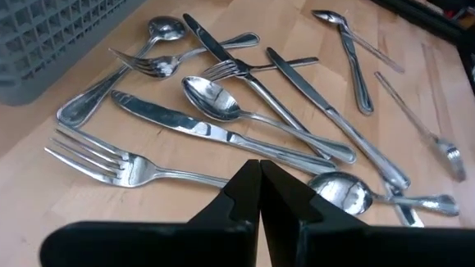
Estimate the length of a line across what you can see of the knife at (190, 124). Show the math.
Physical size ≈ 20.2 cm
Edge pixels: (112, 98), (330, 171)
Size in pixels = √((330 - 112)² + (171 - 98)²) = 230 px
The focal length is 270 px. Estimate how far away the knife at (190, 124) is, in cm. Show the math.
Depth = focal length · physical size / size in pixels = 270 · 20.2 / 230 = 23.7 cm
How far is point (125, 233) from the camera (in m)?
0.04
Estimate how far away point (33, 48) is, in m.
0.18
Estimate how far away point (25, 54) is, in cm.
17.8
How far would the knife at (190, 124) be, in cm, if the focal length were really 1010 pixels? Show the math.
Depth = focal length · physical size / size in pixels = 1010 · 20.2 / 230 = 88.7 cm
